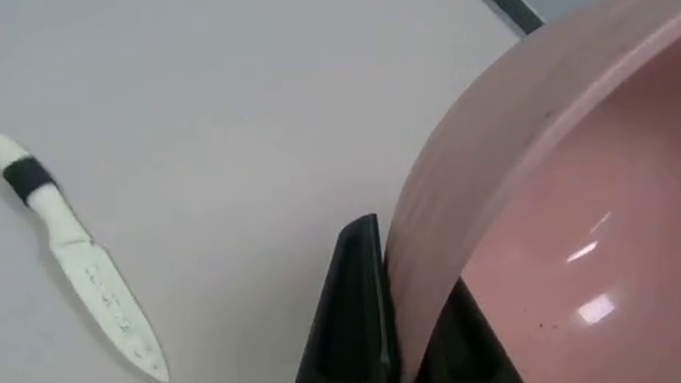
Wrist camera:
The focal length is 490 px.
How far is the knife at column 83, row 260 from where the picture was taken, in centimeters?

Depth: 30.5 centimeters.

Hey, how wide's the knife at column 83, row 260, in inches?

About 1.0 inches, judging by the image.

